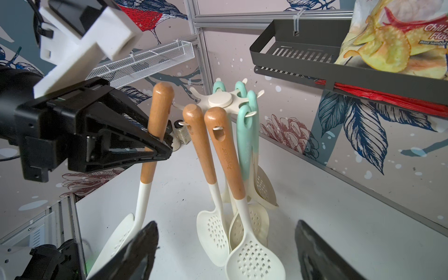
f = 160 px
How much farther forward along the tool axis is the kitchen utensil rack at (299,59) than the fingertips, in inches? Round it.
11in
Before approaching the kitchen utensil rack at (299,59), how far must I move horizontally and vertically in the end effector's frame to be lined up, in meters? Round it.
0.14m to the right and 0.08m up
